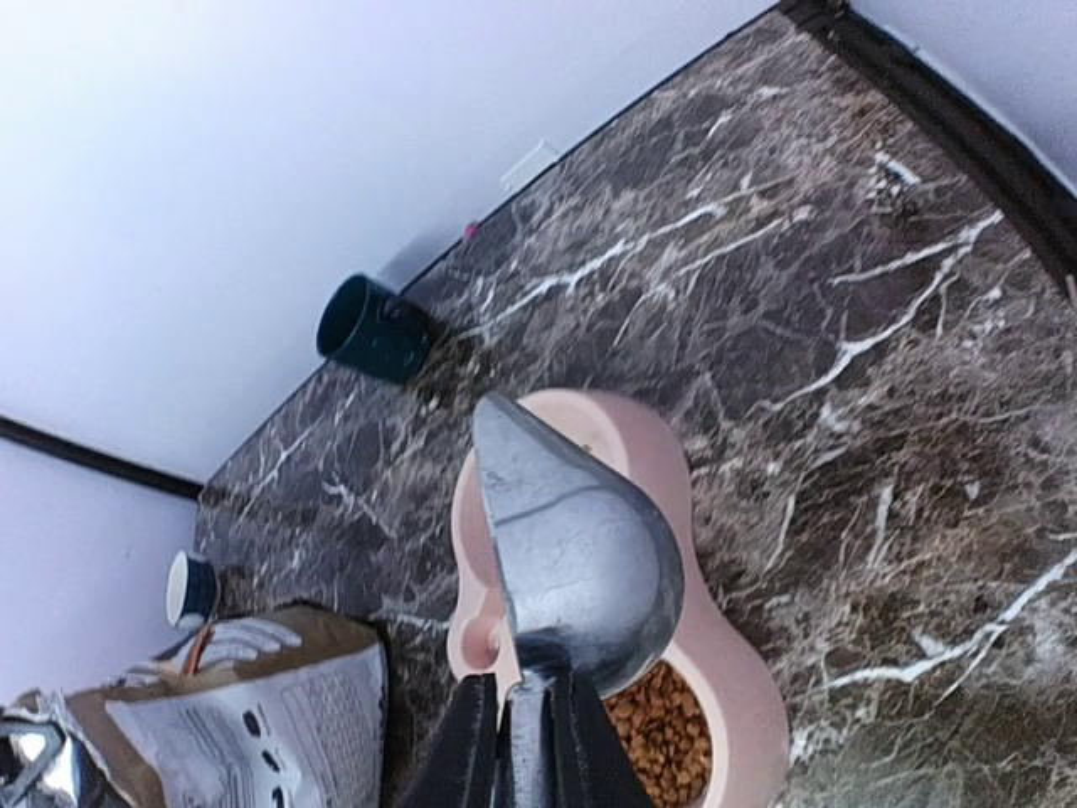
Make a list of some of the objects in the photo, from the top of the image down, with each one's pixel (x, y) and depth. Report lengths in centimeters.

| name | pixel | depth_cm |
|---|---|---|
| dark green cup | [366, 327] | 49.6 |
| pink pet bowl | [741, 702] | 23.2 |
| brown kibble | [660, 724] | 27.1 |

